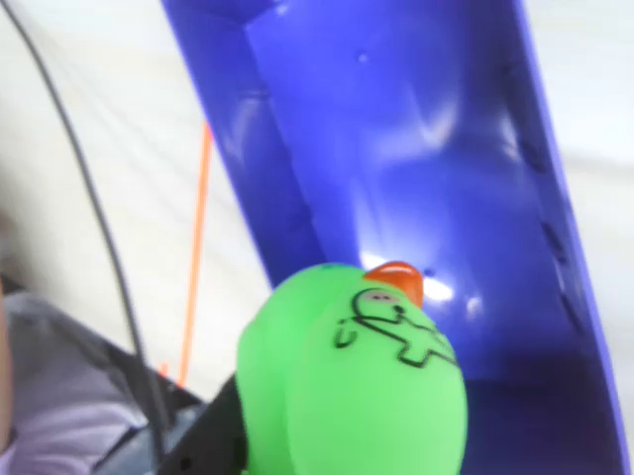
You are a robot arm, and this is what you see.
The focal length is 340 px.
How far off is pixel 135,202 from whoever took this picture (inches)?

10.8 inches

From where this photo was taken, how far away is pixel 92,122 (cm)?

28.4 centimeters

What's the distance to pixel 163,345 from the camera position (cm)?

28.4 centimeters

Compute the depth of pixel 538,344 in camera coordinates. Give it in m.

0.167 meters

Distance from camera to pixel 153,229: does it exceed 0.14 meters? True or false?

true

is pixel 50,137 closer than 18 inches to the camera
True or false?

true

